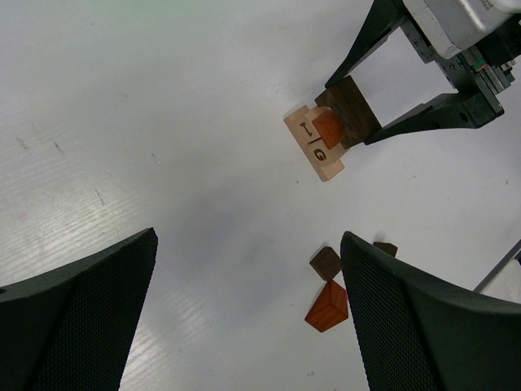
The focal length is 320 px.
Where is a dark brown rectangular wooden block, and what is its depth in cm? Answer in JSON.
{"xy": [343, 97], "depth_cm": 29.4}
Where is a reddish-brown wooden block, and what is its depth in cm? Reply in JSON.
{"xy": [328, 311], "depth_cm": 35.5}
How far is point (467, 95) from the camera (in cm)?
20.8
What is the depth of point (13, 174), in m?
0.28
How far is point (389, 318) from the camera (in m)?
0.09
